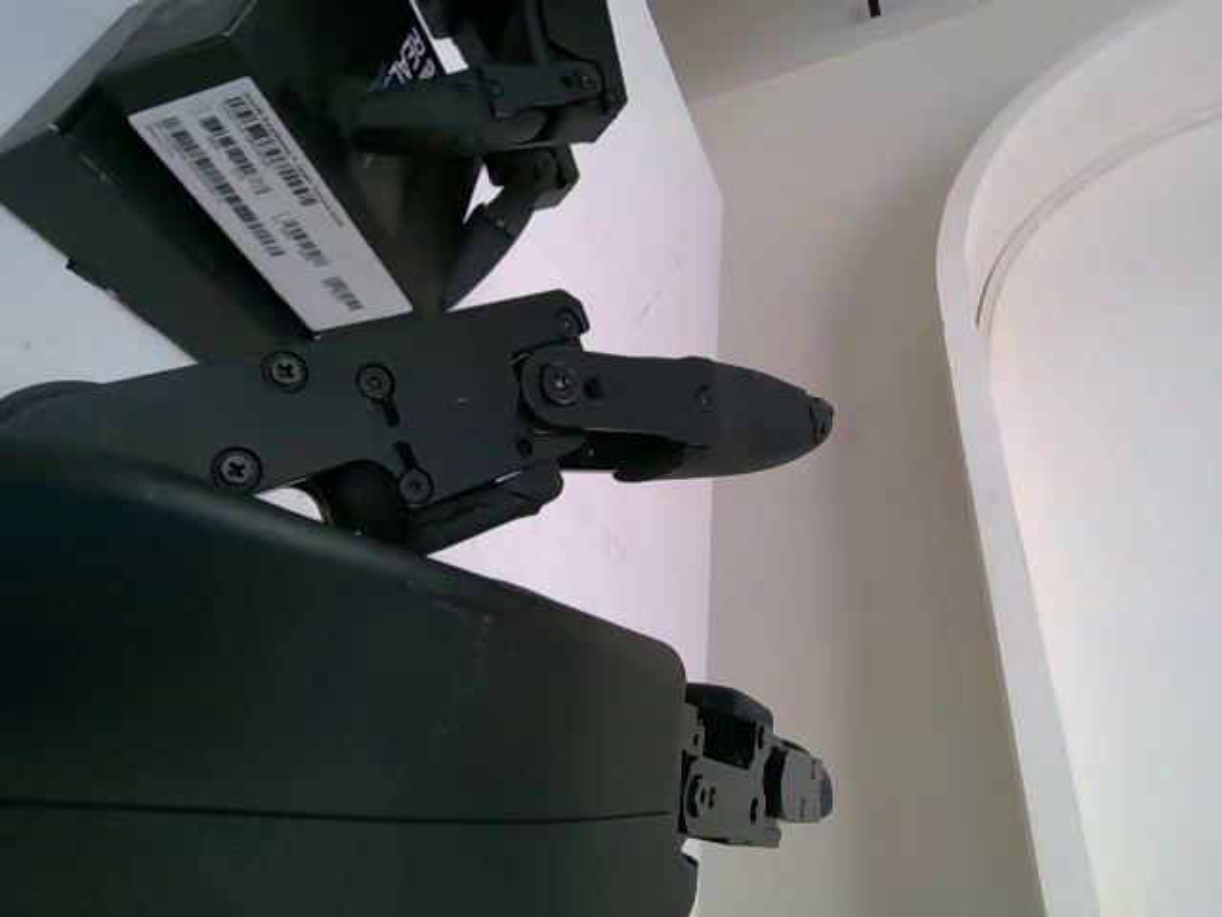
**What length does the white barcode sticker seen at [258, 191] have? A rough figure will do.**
3 inches

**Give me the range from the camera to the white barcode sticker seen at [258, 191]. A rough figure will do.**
8 inches

